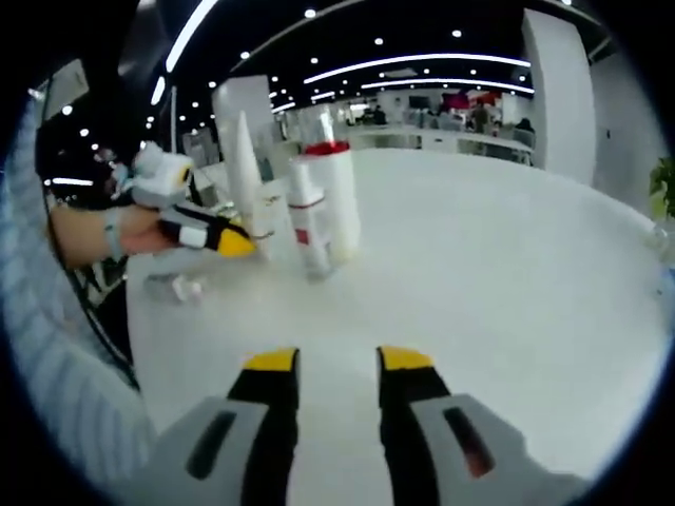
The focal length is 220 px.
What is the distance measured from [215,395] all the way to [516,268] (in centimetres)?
32.3

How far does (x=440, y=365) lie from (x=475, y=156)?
38.12 inches

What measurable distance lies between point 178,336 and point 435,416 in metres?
0.244

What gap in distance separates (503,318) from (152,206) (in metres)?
0.384

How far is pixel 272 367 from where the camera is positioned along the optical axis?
0.085 metres

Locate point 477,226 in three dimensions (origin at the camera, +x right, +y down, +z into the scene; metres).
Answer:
(0.206, -0.038, 0.282)

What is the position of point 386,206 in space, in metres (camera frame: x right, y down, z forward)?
(0.085, -0.082, 0.383)

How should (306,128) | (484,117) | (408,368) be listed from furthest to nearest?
(484,117) → (306,128) → (408,368)

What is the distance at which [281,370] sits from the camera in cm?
8.3

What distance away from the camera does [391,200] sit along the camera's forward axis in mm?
401

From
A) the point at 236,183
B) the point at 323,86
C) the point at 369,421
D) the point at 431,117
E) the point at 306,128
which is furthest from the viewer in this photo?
the point at 323,86

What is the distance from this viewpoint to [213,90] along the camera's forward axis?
3.147 m

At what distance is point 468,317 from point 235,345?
0.678 feet

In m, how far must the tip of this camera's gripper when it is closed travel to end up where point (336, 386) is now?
0.041

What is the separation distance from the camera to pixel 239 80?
3.040m

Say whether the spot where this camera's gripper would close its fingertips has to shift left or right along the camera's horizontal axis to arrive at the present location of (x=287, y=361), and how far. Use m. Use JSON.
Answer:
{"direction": "left", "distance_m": 0.035}

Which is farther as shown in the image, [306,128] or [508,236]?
[508,236]

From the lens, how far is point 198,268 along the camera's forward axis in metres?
0.294

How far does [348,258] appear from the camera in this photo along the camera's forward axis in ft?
0.827

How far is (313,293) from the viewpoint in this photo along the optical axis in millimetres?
219

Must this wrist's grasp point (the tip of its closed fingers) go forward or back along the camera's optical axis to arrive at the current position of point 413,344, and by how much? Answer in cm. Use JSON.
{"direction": "forward", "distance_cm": 2.5}

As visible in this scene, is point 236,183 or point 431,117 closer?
point 236,183

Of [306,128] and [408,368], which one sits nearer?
[408,368]

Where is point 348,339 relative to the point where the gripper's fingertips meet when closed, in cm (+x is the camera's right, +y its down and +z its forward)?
(-0.4, 1.5, 3.9)

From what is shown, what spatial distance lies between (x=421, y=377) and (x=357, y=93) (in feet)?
19.621

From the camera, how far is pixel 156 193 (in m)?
0.182

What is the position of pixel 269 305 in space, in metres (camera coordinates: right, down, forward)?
(-0.070, 0.054, 0.212)
